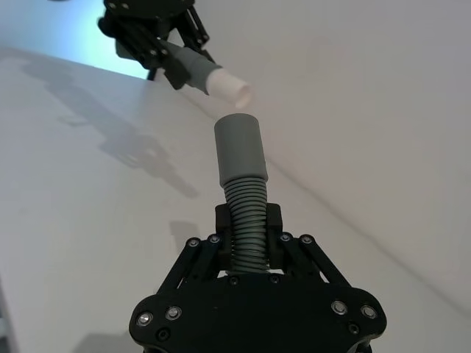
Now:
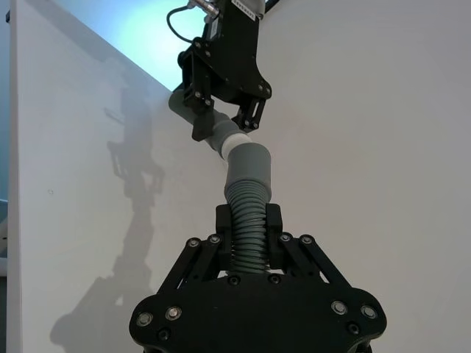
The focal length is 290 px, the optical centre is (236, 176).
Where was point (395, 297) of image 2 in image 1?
[428, 181]
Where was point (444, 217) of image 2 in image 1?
[451, 75]
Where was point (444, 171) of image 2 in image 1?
[433, 26]
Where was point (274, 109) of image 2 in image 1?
[234, 50]
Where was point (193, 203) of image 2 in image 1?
[183, 173]
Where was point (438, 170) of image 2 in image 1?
[426, 28]
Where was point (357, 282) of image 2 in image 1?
[384, 183]
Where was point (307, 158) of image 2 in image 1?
[286, 83]
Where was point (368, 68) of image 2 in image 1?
out of view
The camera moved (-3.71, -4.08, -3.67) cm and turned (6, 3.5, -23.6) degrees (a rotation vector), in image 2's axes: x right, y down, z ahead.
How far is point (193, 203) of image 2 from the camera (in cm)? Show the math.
Same point in image 1: (183, 173)
Lens distortion: small
With the camera's turn undone = (183, 173) rotated by (-6, -3.5, 23.6) degrees = (164, 178)
Disparity in x = 164 - 193 = -29 px
Pixels from centre = 164 - 236 = -72 px
Depth = (focal length · move right - pixels from centre · move ahead) / disparity = (290 · (-3.71) - (-72) · (-3.67)) / (-29) = (-1075.9 - 264.24) / (-29) = -1340.14 / (-29) = 46.2 cm
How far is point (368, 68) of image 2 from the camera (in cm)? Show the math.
Same point in image 1: out of view, so can't triangulate
Depth by eye ≈ 63.0 cm
